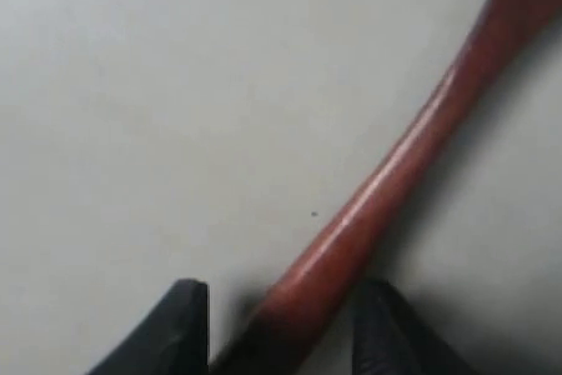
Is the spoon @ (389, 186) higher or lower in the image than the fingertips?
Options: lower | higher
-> higher
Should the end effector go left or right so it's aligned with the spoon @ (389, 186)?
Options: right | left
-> right
